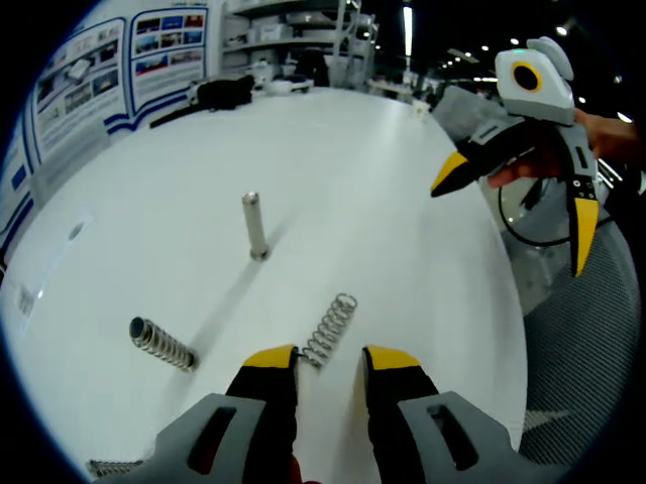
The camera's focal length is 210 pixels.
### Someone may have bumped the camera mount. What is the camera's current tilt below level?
~46 degrees

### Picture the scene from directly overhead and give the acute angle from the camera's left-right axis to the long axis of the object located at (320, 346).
~61 degrees

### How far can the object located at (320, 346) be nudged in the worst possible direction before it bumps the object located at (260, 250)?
~7 centimeters

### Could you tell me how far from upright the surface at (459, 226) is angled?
~90 degrees

